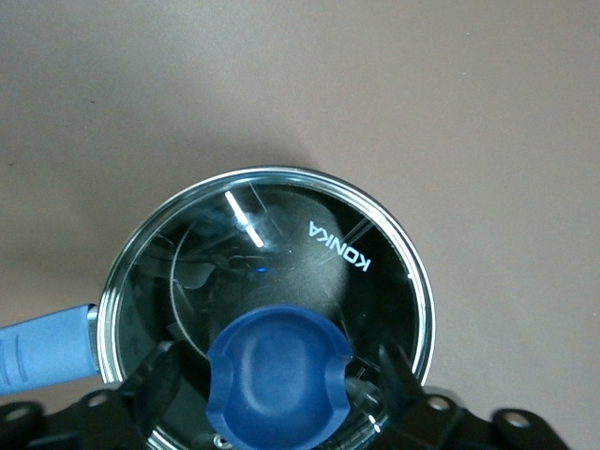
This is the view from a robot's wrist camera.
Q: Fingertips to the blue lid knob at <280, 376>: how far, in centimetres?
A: approx. 2.5 cm
